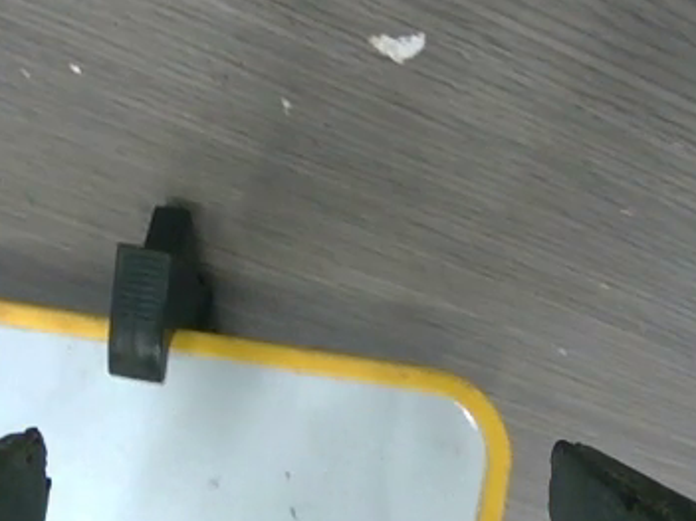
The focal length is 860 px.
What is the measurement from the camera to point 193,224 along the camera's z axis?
0.689 feet

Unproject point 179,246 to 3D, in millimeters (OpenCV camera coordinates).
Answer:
(-40, -3, 204)

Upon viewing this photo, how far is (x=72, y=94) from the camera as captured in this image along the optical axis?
0.187 m

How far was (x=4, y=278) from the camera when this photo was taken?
0.765ft

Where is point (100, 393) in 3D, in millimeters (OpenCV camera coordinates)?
(-60, 32, 202)

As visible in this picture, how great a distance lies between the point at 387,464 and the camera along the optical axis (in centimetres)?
20.2

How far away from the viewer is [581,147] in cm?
18.1

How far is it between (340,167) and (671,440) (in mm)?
131

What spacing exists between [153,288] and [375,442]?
2.51 inches

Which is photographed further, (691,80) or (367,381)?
(367,381)

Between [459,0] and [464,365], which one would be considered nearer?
[459,0]

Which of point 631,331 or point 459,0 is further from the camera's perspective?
point 631,331

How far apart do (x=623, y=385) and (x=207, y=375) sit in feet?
0.369

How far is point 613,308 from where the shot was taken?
212mm

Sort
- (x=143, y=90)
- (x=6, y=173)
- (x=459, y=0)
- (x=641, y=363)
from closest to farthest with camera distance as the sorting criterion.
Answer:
(x=459, y=0)
(x=143, y=90)
(x=6, y=173)
(x=641, y=363)

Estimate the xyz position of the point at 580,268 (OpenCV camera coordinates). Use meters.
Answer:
(0.054, 0.002, 0.205)

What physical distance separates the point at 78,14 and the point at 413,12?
0.066 meters

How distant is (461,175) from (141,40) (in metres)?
0.072

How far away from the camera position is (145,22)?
0.173 meters

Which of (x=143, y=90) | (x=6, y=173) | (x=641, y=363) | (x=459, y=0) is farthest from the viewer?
(x=641, y=363)

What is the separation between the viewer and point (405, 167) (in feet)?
0.625

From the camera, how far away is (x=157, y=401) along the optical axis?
20.3cm

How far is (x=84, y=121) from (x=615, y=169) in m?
0.115
